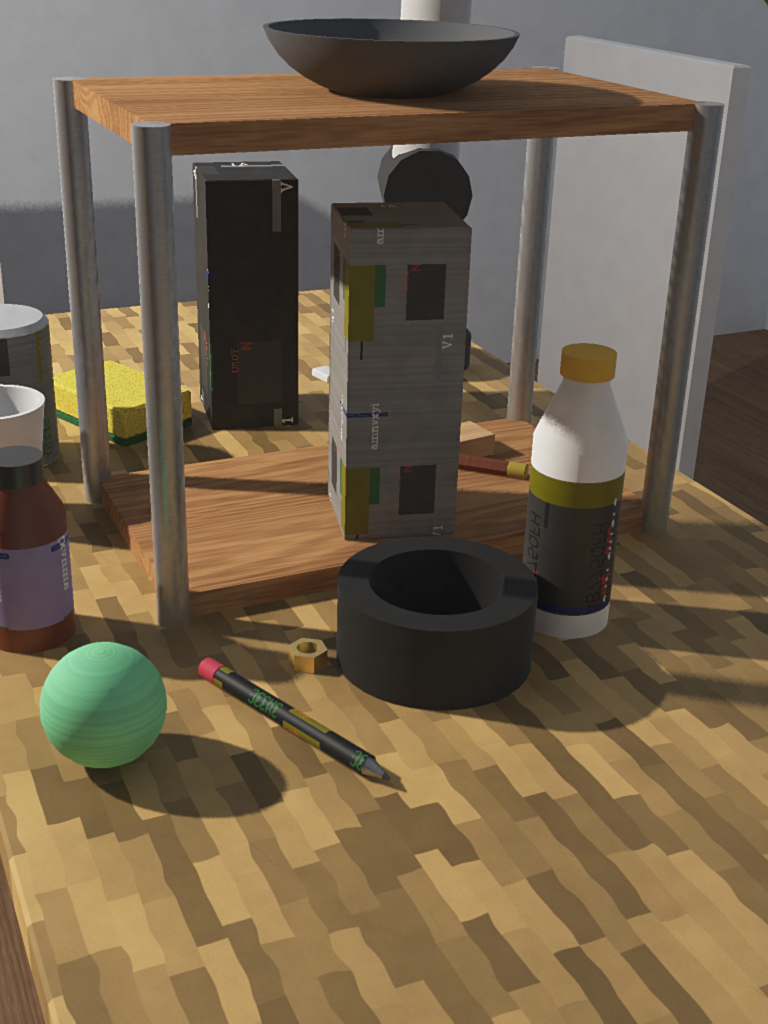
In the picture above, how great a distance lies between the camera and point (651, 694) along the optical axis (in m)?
0.699

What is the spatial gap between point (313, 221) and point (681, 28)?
1279 mm

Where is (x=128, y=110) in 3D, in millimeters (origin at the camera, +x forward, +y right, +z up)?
(677, -134, 210)

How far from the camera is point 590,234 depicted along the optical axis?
111.32 inches

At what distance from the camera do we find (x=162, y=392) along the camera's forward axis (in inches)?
27.03

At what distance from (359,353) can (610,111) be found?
20.0cm

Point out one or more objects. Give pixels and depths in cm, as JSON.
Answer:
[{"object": "box", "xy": [247, 292], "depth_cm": 98.9}]

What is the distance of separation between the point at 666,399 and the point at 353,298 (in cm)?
22.4

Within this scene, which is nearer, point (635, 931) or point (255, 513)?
point (635, 931)

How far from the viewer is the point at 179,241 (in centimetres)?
342.5

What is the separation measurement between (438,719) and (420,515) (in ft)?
0.610

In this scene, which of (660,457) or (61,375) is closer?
(660,457)

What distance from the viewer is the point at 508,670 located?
686mm

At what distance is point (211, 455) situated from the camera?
983mm

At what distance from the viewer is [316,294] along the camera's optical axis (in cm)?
139.8

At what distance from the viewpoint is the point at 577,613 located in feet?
2.440

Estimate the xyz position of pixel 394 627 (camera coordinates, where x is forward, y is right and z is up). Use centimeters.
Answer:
(66.4, 0.5, -5.9)

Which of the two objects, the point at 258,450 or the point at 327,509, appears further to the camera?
the point at 258,450
